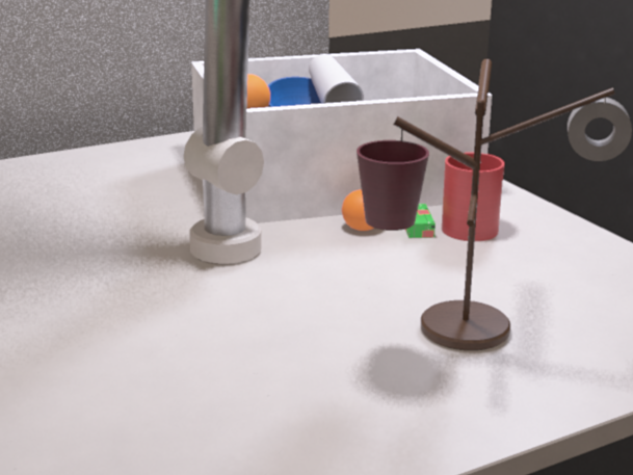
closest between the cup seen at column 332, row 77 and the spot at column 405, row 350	the spot at column 405, row 350
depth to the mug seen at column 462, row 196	1.45 m
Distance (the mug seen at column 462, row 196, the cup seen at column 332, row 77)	0.31 m
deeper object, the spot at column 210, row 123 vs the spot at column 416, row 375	the spot at column 210, row 123
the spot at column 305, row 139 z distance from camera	1.49 m
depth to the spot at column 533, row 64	2.09 m
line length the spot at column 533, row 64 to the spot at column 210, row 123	0.97 m
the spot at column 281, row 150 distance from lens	1.49 m
